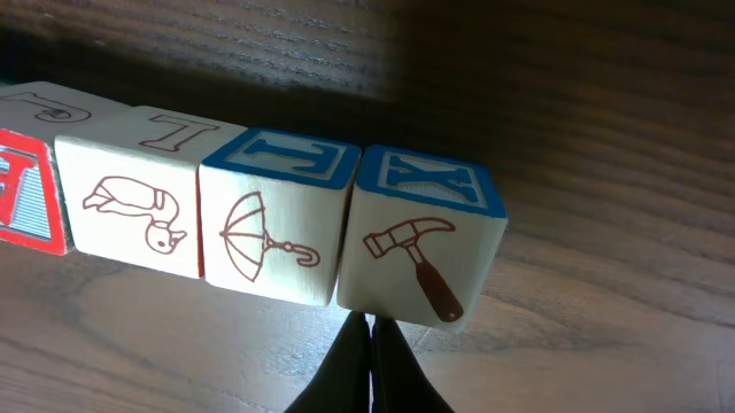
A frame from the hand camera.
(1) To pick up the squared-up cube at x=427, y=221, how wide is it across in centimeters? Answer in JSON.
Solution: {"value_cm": 3.0}
